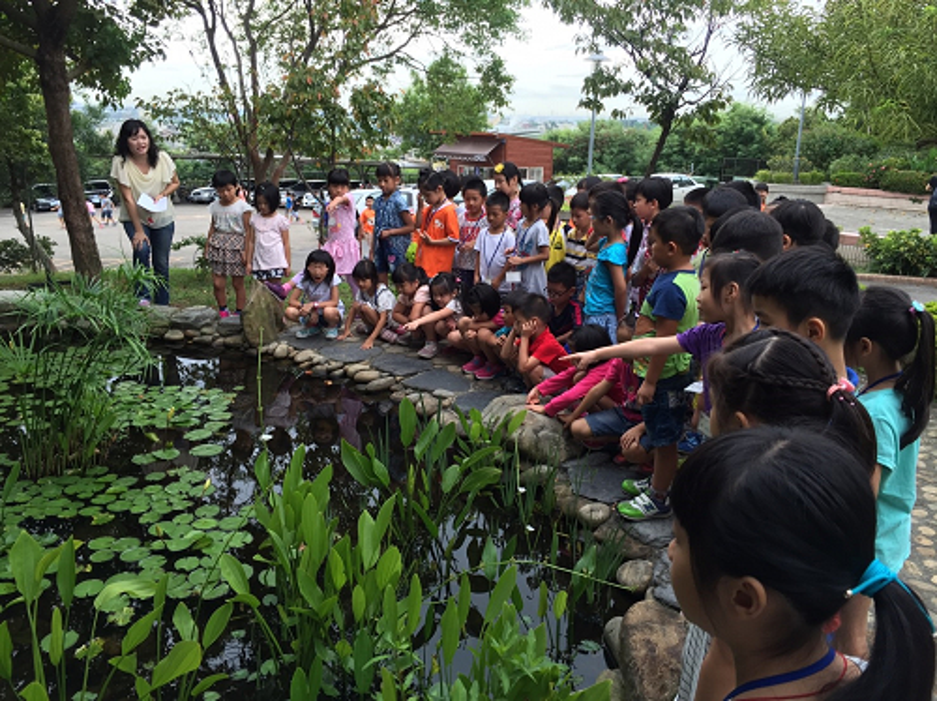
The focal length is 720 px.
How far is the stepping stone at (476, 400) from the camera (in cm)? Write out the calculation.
Endpoints: (454, 401), (497, 396)
Physical size ≈ 27.2 cm
Size in pixels = √((497 − 454)² + (401 − 396)²) = 43 px
Distance from the camera = focal length × physical size ÷ size in pixels = 720 × 27.2 ÷ 43 = 455.4 cm
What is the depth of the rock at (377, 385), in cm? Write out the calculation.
Endpoints: (364, 389), (395, 380)
Physical size ≈ 23.6 cm
Size in pixels = √((395 − 364)² + (389 − 380)²) = 32 px
Distance from the camera = focal length × physical size ÷ size in pixels = 720 × 23.6 ÷ 32 = 531.0 cm
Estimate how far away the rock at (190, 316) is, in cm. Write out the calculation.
Endpoints: (169, 319), (217, 316)
Physical size ≈ 40.5 cm
Size in pixels = √((217 − 169)² + (319 − 316)²) = 48 px
Distance from the camera = focal length × physical size ÷ size in pixels = 720 × 40.5 ÷ 48 = 607.5 cm
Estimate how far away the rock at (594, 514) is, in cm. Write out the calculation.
Endpoints: (576, 516), (610, 516)
Physical size ≈ 15.3 cm
Size in pixels = 610 − 576 = 34 px
Distance from the camera = focal length × physical size ÷ size in pixels = 720 × 15.3 ÷ 34 = 324.0 cm
